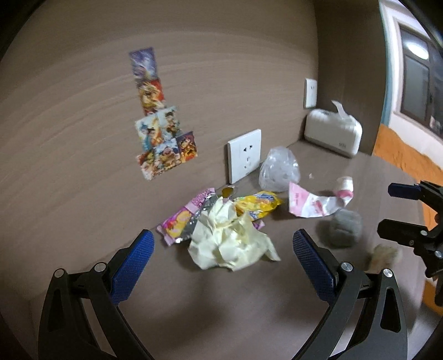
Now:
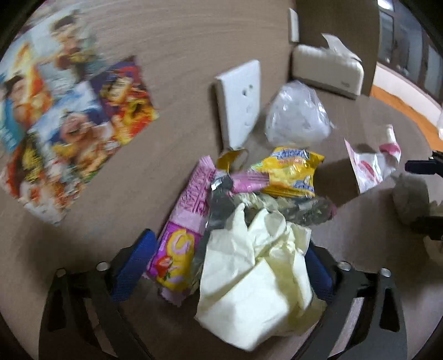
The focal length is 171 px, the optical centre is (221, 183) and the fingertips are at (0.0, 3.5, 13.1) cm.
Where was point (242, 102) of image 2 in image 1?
[243, 155]
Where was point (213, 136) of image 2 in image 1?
[223, 170]
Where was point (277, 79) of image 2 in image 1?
[288, 139]
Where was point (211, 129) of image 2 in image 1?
[223, 165]
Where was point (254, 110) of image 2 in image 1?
[253, 160]
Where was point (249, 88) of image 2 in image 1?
[249, 147]
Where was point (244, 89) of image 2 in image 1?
[245, 148]
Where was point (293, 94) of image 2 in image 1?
[277, 156]
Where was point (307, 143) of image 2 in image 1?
[285, 188]
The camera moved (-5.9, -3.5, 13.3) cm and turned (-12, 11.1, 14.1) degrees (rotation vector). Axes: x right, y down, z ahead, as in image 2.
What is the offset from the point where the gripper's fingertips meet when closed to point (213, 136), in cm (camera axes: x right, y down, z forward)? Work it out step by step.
Match in image 1: (223, 170)
Lens distortion: small
With the camera's turn undone = (223, 170) rotated by (12, -11.1, -14.1) degrees = (181, 137)
Shift in x = 181 - 213 = -32 px
Pixels from centre = 181 - 221 = -40 px
Depth = (focal length * move right - pixels from centre * move ahead) / shift = (171 * (-5.9) - (-40) * 13.3) / (-32) = (-1008.9 - (-532)) / (-32) = -476.9 / (-32) = 14.9 cm
Right of the camera = (x - centre x) * depth / focal length = (213 - 221) * 14.9 / 171 = -0.7 cm
Down from the camera = (y - centre y) * depth / focal length = (136 - 183) * 14.9 / 171 = -4.1 cm
Offset = (right, down, depth) - fingertips = (-0.7, -4.1, 14.9) - (0.0, 3.5, 13.1) = (-0.7, -7.6, 1.8) cm
Between the fingers? no
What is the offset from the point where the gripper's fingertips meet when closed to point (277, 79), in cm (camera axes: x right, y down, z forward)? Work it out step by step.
Match in image 1: (288, 139)
Lens distortion: too large to triangulate
Estimated depth ≈ 24.7 cm
Right of the camera ≈ 9.8 cm
Down from the camera ≈ -18.2 cm
Offset = (right, down, depth) - fingertips = (9.8, -18.2, 24.7) - (0.0, 3.5, 13.1) = (9.8, -21.7, 11.6) cm
Between the fingers? no
